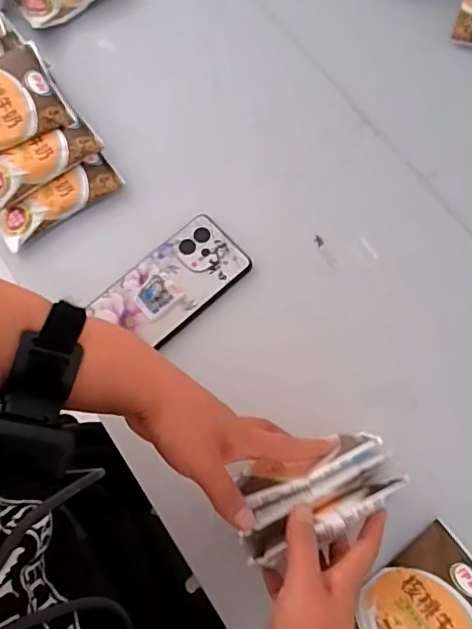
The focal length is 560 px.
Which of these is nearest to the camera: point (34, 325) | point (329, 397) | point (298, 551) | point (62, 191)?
point (34, 325)

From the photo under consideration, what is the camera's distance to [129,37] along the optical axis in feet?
2.091

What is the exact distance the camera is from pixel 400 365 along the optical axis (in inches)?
20.43

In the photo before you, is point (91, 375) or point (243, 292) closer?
point (91, 375)

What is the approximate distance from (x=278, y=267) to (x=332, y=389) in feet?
0.432

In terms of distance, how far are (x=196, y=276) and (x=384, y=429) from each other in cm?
22.4

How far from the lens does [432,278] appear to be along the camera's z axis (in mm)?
551

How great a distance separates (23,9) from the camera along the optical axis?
0.640 meters

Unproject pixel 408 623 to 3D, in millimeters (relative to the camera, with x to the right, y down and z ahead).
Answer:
(135, 242, 439)

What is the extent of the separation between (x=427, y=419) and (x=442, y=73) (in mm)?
383

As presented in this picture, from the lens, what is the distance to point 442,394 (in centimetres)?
51.1

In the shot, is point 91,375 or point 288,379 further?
point 288,379

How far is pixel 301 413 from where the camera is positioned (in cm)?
50.7

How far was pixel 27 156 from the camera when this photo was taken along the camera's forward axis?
0.555 metres

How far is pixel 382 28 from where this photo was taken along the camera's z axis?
0.632m

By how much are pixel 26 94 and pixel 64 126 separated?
4.4cm

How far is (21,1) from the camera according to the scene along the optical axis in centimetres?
63.9

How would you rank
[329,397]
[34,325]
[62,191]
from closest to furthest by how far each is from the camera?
[34,325], [329,397], [62,191]

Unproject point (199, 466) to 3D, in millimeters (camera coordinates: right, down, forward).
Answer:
(-23, 95, 348)

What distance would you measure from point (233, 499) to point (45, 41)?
0.559m

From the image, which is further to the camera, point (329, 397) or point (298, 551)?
point (329, 397)

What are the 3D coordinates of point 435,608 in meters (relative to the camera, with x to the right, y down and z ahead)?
(0.157, 0.232, 0.441)

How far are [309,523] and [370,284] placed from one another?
0.828ft
